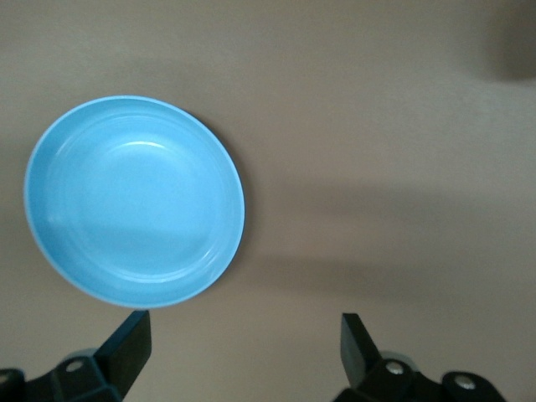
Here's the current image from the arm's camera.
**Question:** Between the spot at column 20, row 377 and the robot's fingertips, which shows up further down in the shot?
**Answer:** The spot at column 20, row 377 is further down in the shot.

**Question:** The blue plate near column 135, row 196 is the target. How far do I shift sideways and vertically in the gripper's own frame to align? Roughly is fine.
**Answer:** The gripper should go 12 cm to the left and 5 cm up.

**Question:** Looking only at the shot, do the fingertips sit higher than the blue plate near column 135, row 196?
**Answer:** No.

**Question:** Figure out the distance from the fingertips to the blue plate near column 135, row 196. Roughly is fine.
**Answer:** 20 cm away.

